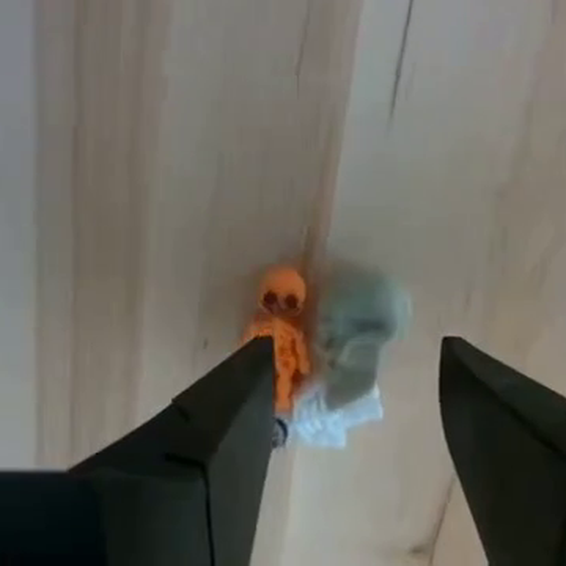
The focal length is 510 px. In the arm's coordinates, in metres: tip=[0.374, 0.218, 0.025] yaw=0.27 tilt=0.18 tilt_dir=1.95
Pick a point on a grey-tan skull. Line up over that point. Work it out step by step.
Grey-tan skull: at (354, 323)
Spot straight below the gripper: (365, 352)
Gap right in the picture ≈ -0.002 m
Gap up in the picture ≈ 0.007 m
Picture right, in the arm's axes = (cos(yaw), sin(yaw)) = (cos(0.27), sin(0.27)) = (0.964, 0.267)
Picture up, in the arm's axes = (-sin(yaw), cos(yaw)) = (-0.267, 0.964)
Move = gap right · picture right + gap up · picture up = -0.002 · (0.964, 0.267) + 0.007 · (-0.267, 0.964) = (-0.004, 0.006) m
New position = tip + move = (0.374, 0.218) + (-0.004, 0.006) = (0.370, 0.224) m
Distance to move = √((-0.004)² + 0.006²) = 0.007 m
Lined up already (within 0.02 m)? 0.007 < 0.02, so yes
